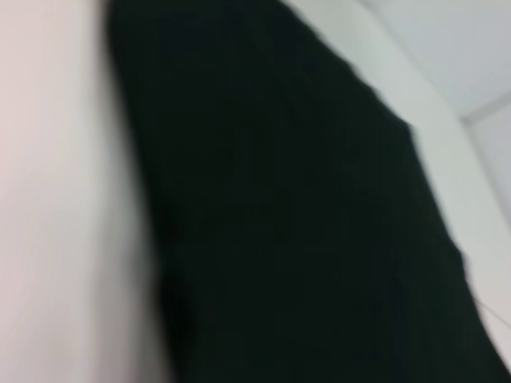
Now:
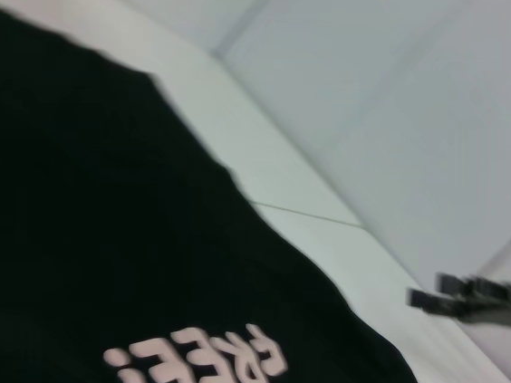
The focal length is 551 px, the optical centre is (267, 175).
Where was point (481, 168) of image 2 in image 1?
out of view
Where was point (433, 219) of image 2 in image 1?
out of view
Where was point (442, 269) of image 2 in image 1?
out of view
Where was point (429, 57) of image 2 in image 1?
out of view
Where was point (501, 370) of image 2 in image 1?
out of view
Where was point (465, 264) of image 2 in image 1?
out of view
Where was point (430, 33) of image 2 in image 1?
out of view
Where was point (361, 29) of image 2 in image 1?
out of view
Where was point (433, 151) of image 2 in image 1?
out of view
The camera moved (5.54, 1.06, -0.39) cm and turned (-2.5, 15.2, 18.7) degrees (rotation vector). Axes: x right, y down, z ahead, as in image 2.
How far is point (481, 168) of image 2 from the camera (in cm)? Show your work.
In image 1: out of view, so can't triangulate
Estimated depth: about 95.1 cm
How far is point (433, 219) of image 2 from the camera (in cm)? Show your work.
In image 1: out of view, so can't triangulate
Estimated depth: about 97.9 cm
